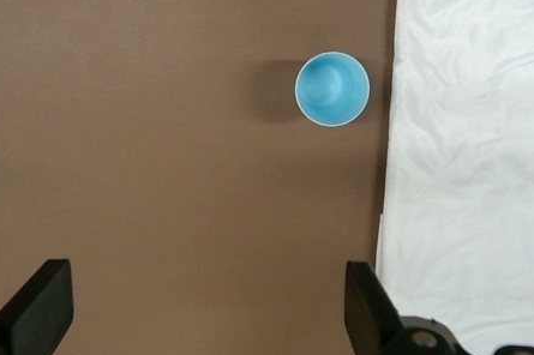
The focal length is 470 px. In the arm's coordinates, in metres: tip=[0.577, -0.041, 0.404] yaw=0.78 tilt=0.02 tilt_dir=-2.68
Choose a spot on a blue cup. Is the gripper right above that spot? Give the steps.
Blue cup: pixel (331, 83)
Where the gripper would land: (237, 139)
Error right in the image ≈ 0.114 m
Error up in the image ≈ 0.066 m
Image right, in the arm's axes = (cos(yaw), sin(yaw)) = (cos(0.78), sin(0.78)) = (0.711, 0.703)
Image up, in the arm's axes = (-sin(yaw), cos(yaw)) = (-0.703, 0.711)
Move = error right × image right + error up × image up = 0.114 × (0.711, 0.703) + 0.066 × (-0.703, 0.711) = (0.035, 0.127) m
New position = tip + move = (0.577, -0.041) + (0.035, 0.127) = (0.612, 0.086) m
Distance to move = √(0.035² + 0.127²) = 0.132 m
Lined up (within 0.02 m)? 0.132 ≥ 0.02, so no
